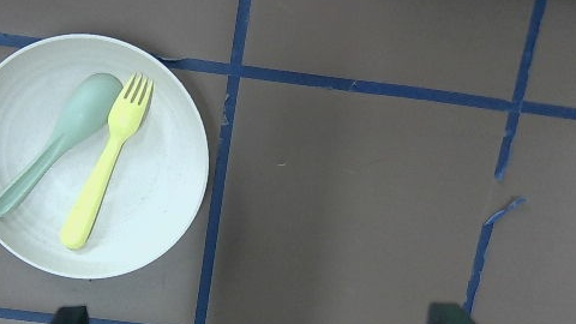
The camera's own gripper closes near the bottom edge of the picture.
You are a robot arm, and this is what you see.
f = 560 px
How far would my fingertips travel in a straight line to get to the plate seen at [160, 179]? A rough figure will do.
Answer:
32 centimetres
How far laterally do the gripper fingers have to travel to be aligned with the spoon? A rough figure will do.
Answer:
15 centimetres to the left
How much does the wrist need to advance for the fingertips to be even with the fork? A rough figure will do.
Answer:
30 centimetres
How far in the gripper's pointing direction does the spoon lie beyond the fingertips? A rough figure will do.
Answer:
30 centimetres
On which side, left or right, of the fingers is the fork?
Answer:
Left
